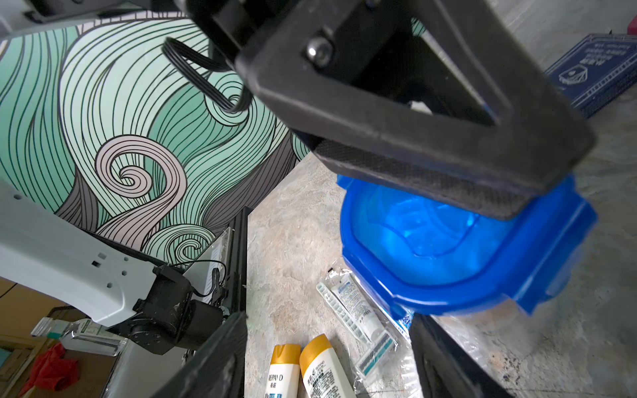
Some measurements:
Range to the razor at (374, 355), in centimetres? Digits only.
20.9
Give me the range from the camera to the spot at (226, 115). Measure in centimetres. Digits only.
51.4
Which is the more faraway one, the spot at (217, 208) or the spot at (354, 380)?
spot at (217, 208)
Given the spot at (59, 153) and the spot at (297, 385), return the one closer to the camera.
spot at (297, 385)
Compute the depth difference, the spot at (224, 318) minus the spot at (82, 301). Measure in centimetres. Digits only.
12.6
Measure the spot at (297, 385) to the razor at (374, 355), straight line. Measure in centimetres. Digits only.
9.9
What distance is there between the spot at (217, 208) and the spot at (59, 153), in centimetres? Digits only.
31.6
